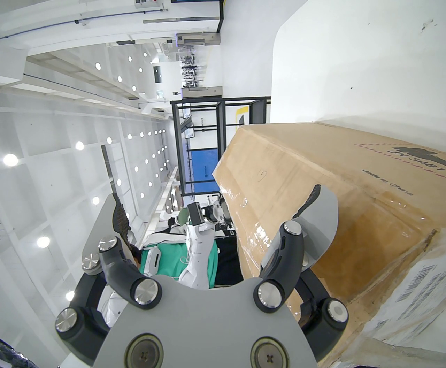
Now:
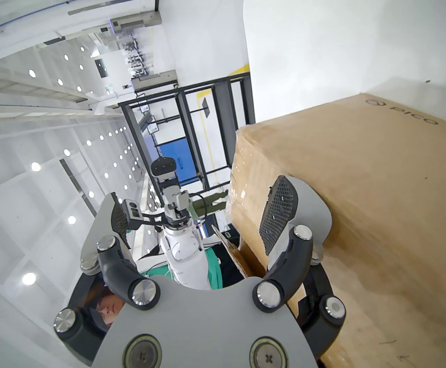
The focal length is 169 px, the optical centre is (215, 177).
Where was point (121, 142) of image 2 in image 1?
[157, 143]
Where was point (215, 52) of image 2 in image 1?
[258, 77]
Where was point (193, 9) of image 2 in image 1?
[247, 38]
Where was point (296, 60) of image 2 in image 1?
[299, 80]
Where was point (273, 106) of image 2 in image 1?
[284, 111]
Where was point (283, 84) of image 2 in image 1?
[291, 95]
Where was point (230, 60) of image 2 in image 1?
[269, 85]
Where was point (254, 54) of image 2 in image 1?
[277, 75]
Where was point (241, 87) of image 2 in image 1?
hidden
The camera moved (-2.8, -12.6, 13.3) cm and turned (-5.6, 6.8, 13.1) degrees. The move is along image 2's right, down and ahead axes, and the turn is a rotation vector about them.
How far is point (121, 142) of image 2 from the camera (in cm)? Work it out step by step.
Match in image 1: (157, 143)
Lens distortion: small
With the camera's turn undone = (157, 143) rotated by (5.6, -6.8, -13.1) degrees = (123, 141)
Disparity in x = 123 - 121 = 2 px, too small to triangulate
Estimated depth ≈ 582.7 cm
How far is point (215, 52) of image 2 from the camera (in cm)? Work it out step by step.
Match in image 1: (258, 77)
Lens distortion: too large to triangulate
Estimated depth ≈ 190.8 cm
